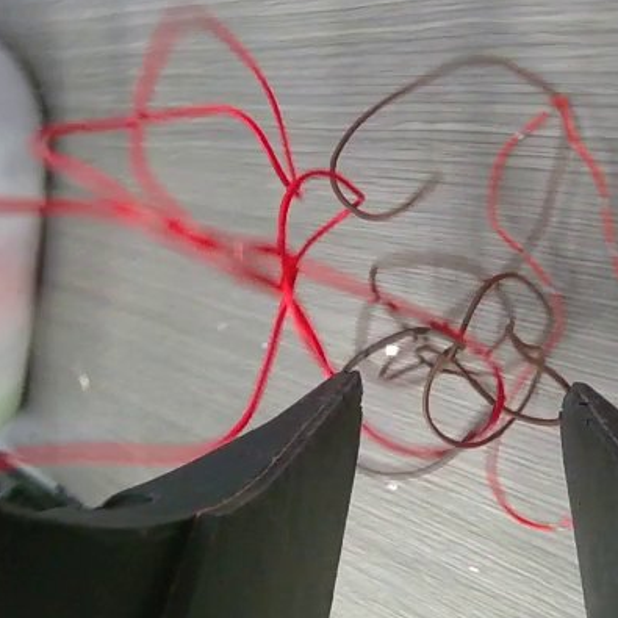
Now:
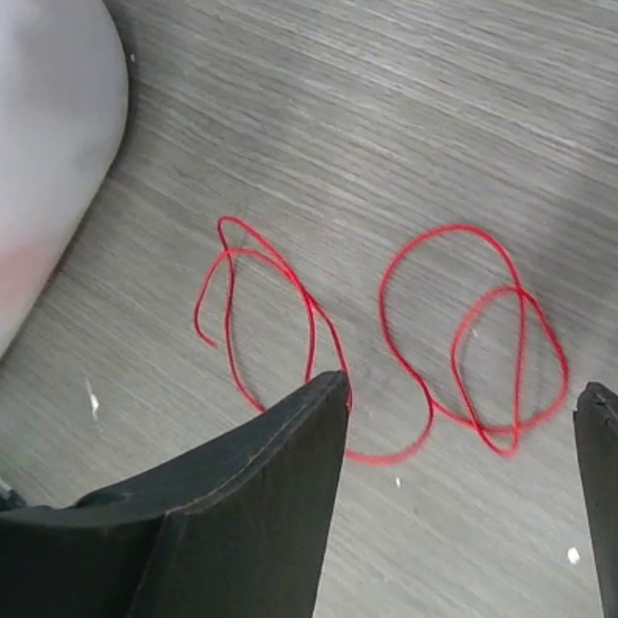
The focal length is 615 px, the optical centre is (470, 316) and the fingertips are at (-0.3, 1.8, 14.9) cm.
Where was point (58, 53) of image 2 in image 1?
out of view
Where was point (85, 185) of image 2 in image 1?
[24, 188]
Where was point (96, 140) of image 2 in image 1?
[15, 146]
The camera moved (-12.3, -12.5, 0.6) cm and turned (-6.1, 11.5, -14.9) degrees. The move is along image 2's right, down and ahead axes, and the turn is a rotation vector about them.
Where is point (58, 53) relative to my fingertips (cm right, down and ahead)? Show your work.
In image 1: out of view, so can't triangulate
Depth by eye ≈ 25.1 cm
Right of the camera ≈ -17.0 cm
Down from the camera ≈ -10.9 cm
Offset = (right, down, depth) - fingertips = (-17.0, -10.9, 25.1) - (-0.3, 1.8, 14.9) = (-16.7, -12.7, 10.2) cm
Between the fingers? no
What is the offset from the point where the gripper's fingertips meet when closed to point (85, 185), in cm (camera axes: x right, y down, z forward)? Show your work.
In image 1: (24, 188)
Lens distortion: small
Without the rotation = (24, 188) rotated by (6.1, -11.5, 14.9) degrees = (-152, -71)
Parallax in y = -71 - 185 = -256 px
Pixels from centre = -71 - 316 = -387 px
Depth = (focal length * move down - pixels from centre * move ahead) / parallax = (615 * (-12.5) - (-387) * 0.6) / (-256) = (-7687.5 - (-232.2)) / (-256) = -7455.3 / (-256) = 29.1 cm
Right of the camera ≈ -18.5 cm
Down from the camera ≈ -6.3 cm
Offset = (right, down, depth) - fingertips = (-18.5, -6.3, 29.1) - (-0.3, 1.8, 14.9) = (-18.2, -8.1, 14.2) cm
Between the fingers? no
